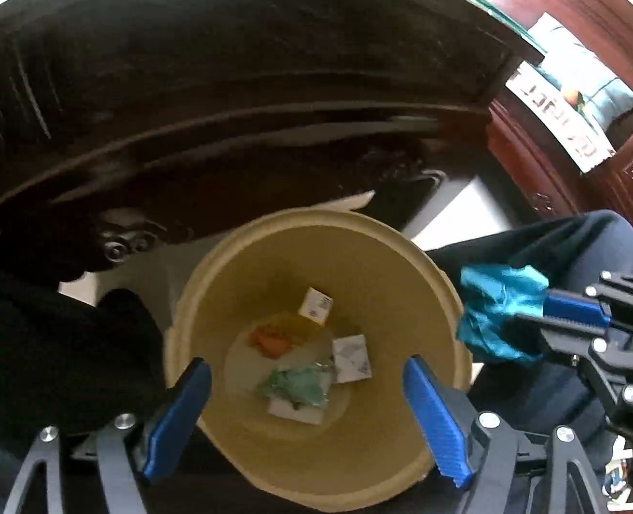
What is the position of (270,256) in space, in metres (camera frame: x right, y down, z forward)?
(-0.050, -0.001, 0.323)

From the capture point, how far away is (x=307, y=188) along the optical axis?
0.292m

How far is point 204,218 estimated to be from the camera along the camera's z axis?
0.819 feet

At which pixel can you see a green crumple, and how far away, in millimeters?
(296,384), 423 millimeters

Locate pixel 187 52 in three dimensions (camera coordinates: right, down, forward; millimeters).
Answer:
(-75, -125, 134)

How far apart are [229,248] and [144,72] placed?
0.544 ft

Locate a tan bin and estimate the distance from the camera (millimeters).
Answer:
(441,299), 300 millimeters

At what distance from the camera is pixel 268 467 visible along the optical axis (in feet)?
0.719

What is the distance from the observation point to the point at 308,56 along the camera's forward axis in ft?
0.585

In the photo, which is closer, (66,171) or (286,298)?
(66,171)

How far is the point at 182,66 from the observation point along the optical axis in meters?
0.141

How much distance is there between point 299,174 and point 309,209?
40 millimetres

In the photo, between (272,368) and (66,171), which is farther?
(272,368)

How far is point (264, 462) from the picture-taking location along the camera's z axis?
231 millimetres

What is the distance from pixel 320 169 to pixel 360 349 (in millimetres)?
298

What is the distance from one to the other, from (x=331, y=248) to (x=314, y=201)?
6.4 cm

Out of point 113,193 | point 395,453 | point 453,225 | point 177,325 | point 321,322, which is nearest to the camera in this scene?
point 113,193

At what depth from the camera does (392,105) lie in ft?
0.843

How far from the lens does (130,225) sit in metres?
0.207
